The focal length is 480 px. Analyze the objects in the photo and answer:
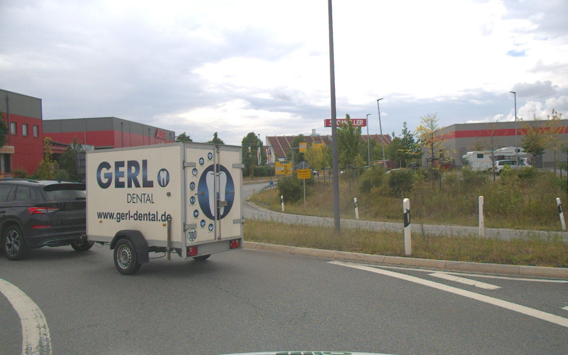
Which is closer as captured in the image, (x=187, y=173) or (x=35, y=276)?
(x=187, y=173)

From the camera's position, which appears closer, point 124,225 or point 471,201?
point 124,225

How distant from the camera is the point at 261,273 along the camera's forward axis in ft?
25.5

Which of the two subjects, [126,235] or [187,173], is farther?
[126,235]

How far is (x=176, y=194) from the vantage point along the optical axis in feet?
25.0

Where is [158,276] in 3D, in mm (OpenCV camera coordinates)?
(-2113, 1580, 7774)

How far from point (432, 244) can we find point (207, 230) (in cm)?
466

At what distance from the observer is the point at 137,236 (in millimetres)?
7853

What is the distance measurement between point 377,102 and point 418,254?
3808 centimetres

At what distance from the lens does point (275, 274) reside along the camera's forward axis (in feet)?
25.2

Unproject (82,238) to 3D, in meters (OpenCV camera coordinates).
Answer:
(-4.26, 1.26, 9.89)

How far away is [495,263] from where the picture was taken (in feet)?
24.9

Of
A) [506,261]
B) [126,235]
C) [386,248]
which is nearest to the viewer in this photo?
[506,261]

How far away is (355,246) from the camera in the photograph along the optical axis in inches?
385

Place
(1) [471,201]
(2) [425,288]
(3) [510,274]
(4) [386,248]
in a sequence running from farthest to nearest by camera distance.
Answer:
(1) [471,201] > (4) [386,248] > (3) [510,274] > (2) [425,288]

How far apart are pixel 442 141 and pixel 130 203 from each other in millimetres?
23412

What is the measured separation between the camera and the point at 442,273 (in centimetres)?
744

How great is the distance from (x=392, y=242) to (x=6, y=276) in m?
7.45

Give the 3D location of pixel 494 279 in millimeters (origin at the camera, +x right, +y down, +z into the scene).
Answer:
(3010, 1460, 6975)

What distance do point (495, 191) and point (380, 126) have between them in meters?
23.3

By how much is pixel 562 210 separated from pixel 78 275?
60.5 ft

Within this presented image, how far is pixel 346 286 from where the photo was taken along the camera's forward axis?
22.1 feet

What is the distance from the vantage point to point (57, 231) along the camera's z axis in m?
9.61
